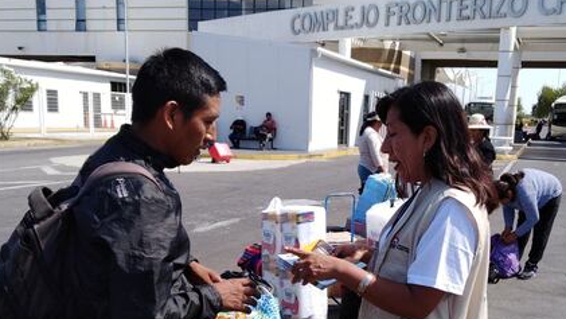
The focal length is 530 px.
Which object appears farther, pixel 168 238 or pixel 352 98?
pixel 352 98

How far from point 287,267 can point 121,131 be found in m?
0.82

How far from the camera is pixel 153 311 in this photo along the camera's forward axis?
1.48 m

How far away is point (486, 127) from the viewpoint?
629 centimetres

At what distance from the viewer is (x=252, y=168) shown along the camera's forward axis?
16.2m

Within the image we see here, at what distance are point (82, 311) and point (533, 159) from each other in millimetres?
22717

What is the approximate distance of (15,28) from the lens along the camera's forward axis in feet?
153

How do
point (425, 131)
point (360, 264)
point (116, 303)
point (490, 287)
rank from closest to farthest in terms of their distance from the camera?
point (116, 303), point (425, 131), point (360, 264), point (490, 287)

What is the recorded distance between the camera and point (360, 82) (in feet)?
86.9

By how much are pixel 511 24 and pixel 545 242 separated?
16.6 metres

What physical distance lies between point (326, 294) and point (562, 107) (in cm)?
4314

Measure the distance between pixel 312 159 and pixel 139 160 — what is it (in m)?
18.3

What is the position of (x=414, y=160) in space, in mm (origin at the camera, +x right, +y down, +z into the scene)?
(459, 4, 1796)

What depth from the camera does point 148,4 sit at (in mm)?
42629

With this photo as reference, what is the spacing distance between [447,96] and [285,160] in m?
17.3

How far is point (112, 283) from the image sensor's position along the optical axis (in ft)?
4.83

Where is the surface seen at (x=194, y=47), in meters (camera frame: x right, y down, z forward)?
(-3.79, -4.83, 23.63)

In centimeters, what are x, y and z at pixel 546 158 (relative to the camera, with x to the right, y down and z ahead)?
(1162, -8, 2218)

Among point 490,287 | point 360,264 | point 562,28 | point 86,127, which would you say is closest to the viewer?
point 360,264

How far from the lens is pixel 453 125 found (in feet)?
5.75

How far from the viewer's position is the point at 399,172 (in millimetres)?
1963

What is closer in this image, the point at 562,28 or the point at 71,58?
the point at 562,28
